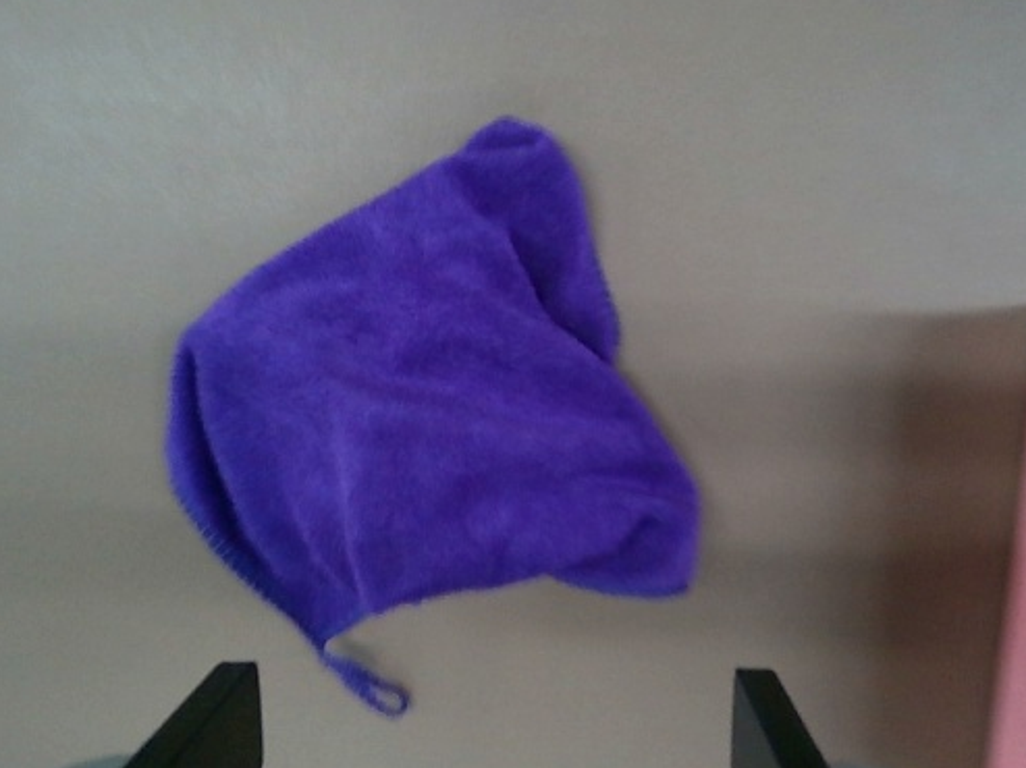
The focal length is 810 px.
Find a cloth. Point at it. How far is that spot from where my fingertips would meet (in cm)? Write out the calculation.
Where the fingertips would meet: pixel (504, 683), depth ≈ 16.4 cm
Cloth: pixel (408, 424), depth ≈ 28.5 cm
Forward = object depth − fingertip depth = 28.5 − 16.4 = 12.1 cm
Right of the fingertips ≈ -4.2 cm
Down from the fingertips ≈ -4.8 cm
Total distance = √(forward² + right² + down²) = √(12.1² + (-4.2)² + (-4.8)²) = 13.7 cm
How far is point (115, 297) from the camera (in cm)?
31.1
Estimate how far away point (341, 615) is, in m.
0.325
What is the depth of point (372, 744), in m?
0.345
